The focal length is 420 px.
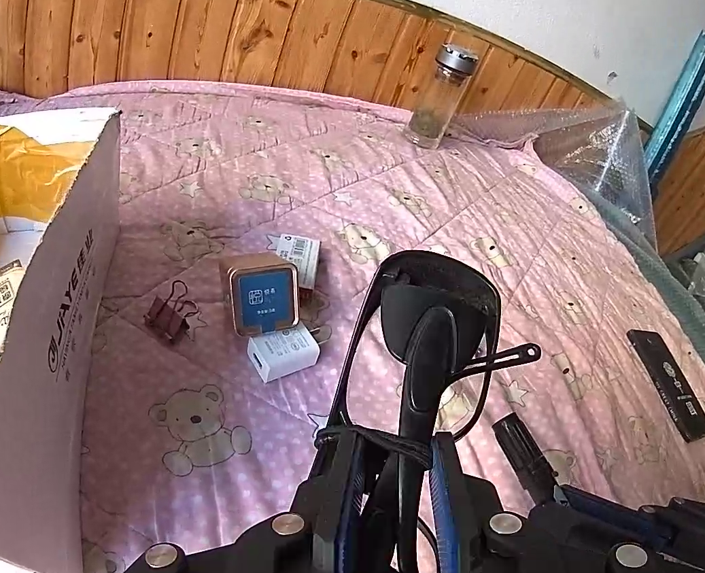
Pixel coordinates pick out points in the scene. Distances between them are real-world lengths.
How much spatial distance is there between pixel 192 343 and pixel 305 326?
0.090 m

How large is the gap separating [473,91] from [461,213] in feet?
1.216

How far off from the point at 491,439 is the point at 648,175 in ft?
3.286

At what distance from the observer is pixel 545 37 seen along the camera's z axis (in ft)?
2.220

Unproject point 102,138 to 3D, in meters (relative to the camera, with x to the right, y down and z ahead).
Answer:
(-0.172, -0.105, 0.236)

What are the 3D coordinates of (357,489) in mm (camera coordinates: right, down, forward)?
(1, 50, 95)

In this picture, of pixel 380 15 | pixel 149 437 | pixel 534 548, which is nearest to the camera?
pixel 534 548

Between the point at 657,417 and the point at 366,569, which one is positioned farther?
the point at 657,417

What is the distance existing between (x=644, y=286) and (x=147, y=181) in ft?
2.481

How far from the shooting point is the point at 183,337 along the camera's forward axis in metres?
0.288

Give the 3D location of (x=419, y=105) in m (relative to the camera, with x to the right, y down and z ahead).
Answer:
(0.110, -0.322, 0.681)

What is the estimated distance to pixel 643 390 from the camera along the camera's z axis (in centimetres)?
39.3

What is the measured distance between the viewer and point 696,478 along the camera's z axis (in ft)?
1.019

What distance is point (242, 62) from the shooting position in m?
0.615

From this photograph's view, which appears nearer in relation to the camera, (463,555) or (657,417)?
(463,555)

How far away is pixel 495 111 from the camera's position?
31.08 inches

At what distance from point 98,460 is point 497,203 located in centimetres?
60.3

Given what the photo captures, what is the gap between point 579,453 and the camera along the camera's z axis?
30.4cm

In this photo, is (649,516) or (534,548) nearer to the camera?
(534,548)

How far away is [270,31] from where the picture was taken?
58.7cm

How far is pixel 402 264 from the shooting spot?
0.141m

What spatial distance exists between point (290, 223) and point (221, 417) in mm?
226

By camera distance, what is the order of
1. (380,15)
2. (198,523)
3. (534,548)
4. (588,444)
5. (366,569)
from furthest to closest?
(380,15), (588,444), (198,523), (366,569), (534,548)
